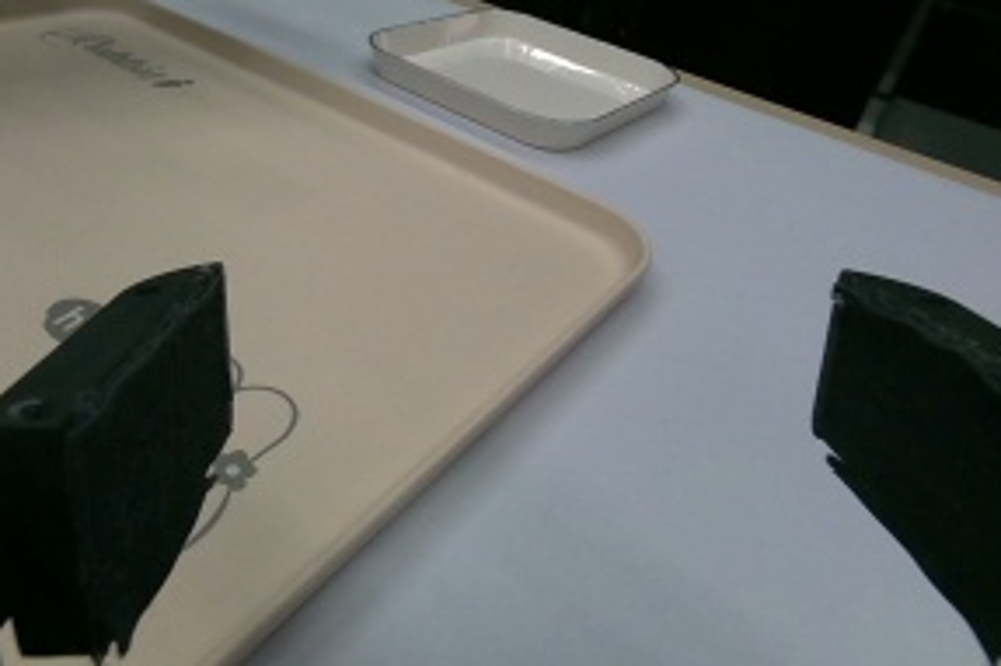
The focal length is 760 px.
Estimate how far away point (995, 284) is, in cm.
33.8
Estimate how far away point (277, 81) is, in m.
0.40
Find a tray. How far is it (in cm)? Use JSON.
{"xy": [549, 85], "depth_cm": 46.7}
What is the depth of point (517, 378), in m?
0.23
